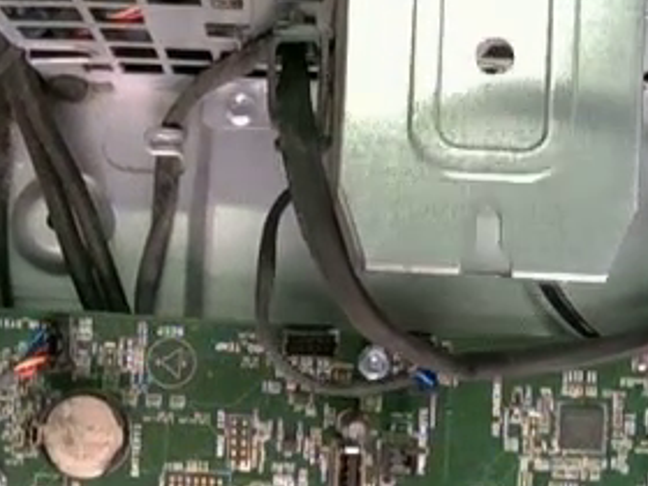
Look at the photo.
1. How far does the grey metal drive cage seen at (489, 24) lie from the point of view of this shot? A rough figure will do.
0.15m
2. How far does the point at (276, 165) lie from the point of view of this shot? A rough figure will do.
0.25m
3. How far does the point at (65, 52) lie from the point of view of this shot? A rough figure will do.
0.22m
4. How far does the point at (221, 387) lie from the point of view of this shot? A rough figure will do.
0.23m
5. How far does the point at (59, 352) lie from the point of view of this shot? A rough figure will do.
0.21m
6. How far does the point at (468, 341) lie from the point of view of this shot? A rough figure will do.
0.23m
